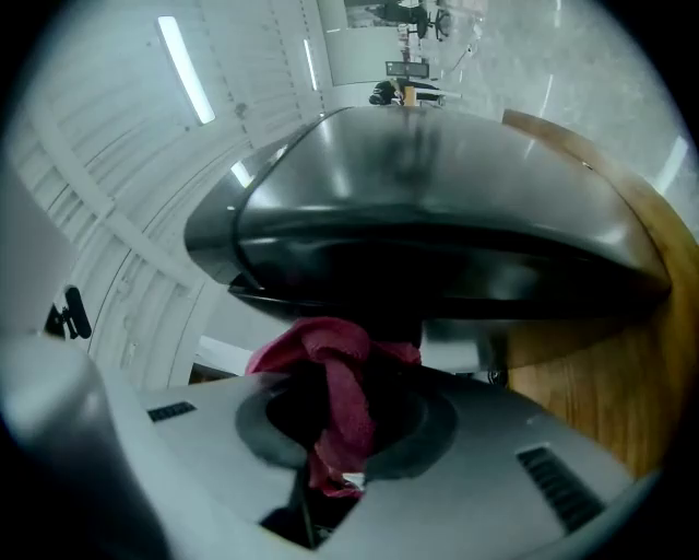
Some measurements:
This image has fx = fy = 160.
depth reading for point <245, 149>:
1.73 metres.
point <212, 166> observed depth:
1.36 metres.
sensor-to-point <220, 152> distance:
1.38 metres.
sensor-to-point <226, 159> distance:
1.51 metres.
